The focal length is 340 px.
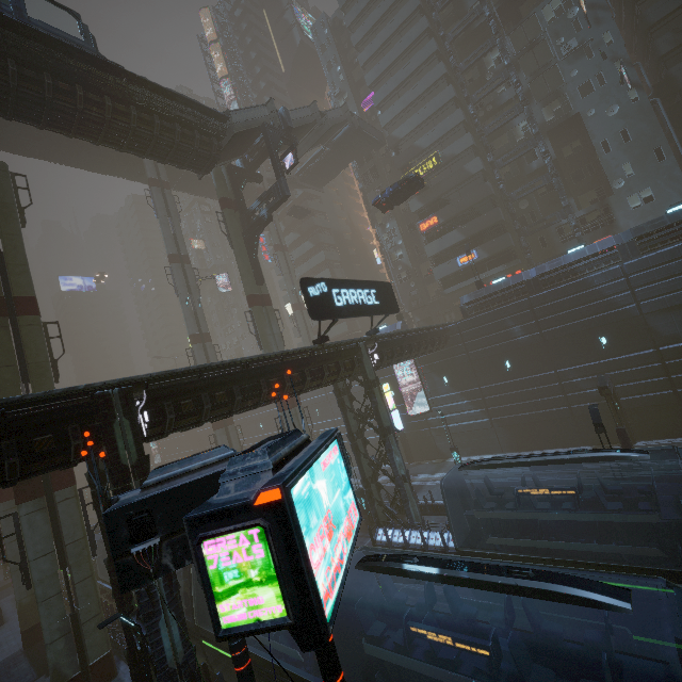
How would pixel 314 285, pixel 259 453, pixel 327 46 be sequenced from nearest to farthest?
pixel 259 453 → pixel 314 285 → pixel 327 46

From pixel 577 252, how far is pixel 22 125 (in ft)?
161

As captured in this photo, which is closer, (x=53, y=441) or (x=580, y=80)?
(x=53, y=441)

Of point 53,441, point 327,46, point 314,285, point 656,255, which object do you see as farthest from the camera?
point 327,46

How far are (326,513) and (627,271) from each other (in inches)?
1094

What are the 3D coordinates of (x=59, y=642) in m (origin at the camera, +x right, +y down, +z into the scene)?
(-12.48, 13.32, 15.09)

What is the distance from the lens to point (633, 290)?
23031mm

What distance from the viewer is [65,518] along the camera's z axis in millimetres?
16422

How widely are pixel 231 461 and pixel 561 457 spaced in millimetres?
12511

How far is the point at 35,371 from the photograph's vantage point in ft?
56.6

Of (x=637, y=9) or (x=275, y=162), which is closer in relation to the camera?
(x=275, y=162)

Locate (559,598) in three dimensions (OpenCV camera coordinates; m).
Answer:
(4.19, 4.92, 6.52)

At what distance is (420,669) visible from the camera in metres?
7.75

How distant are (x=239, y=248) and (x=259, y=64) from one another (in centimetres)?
5018

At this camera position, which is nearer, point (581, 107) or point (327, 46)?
point (581, 107)

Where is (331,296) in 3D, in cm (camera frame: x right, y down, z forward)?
(-43, -211, 1623)

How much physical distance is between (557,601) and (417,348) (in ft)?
67.1

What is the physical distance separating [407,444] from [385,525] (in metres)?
14.1

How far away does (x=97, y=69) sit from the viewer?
1828cm

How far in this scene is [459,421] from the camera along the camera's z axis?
3134cm

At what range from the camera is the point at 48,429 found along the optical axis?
9531mm

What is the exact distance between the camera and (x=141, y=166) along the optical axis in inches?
1567

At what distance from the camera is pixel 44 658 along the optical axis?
1973cm
